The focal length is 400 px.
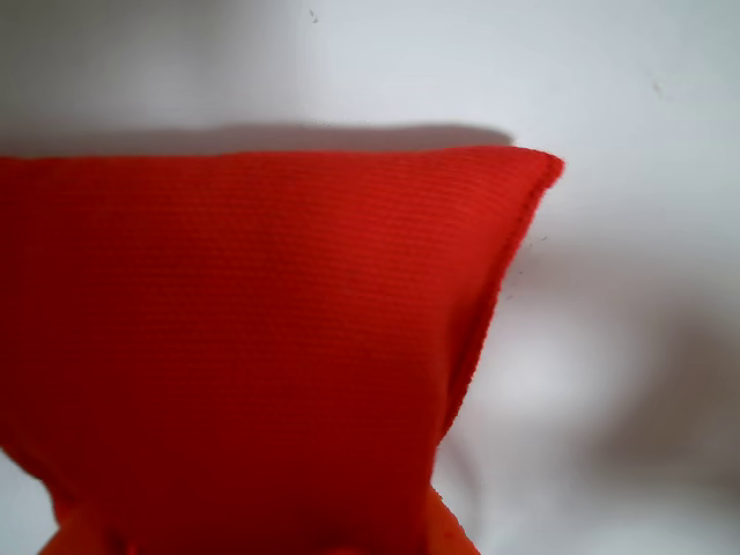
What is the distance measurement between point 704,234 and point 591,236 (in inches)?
1.57

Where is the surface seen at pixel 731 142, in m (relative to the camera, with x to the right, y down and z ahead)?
(0.094, -0.036, 0.102)

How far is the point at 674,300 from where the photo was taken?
12.6cm

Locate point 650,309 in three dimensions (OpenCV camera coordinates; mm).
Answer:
(88, 8, 125)

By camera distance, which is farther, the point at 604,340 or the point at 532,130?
the point at 604,340

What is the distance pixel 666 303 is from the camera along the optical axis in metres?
0.126

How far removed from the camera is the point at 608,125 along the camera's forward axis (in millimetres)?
90

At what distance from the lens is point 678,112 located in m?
0.093

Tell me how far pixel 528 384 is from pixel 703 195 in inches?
2.81

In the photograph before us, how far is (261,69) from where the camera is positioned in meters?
0.076

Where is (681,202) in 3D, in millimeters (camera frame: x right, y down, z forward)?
(84, -21, 107)

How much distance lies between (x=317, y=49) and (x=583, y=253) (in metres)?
0.083

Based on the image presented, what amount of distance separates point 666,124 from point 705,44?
1.8 centimetres

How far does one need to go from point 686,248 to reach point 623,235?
0.025 metres

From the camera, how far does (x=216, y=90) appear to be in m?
0.077

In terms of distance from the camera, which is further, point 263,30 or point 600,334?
point 600,334

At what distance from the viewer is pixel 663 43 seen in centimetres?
8.5

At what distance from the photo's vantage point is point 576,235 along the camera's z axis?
0.105 meters

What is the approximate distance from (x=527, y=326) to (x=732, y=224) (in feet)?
0.224

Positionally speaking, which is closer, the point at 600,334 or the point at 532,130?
the point at 532,130

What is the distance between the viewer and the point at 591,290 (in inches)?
4.54
